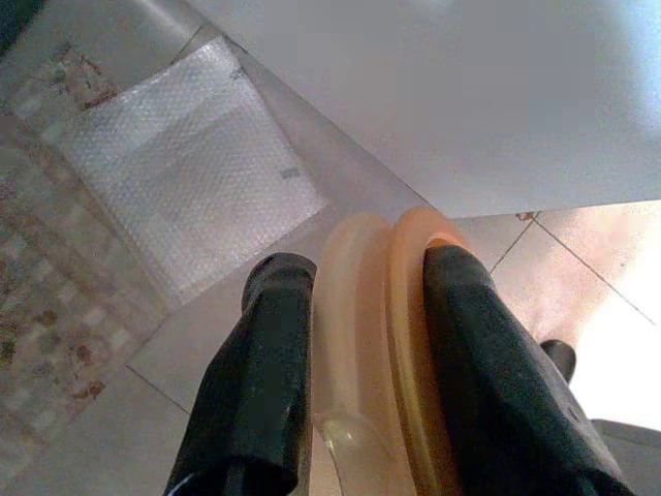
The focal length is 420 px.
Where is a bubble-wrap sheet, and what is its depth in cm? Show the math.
Location: (187, 159)
Opposite edges: (136, 87), (253, 256)
Apparent span = sqrt((253 - 136)^2 + (256 - 87)^2) = 206 px
Actual span ≈ 28.1 cm
Distance = focal length * actual span / apparent span = 420 * 28.1 / 206 = 57.3 cm
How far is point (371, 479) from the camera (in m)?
0.064
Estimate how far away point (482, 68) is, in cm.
25.5
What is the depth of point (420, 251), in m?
0.090
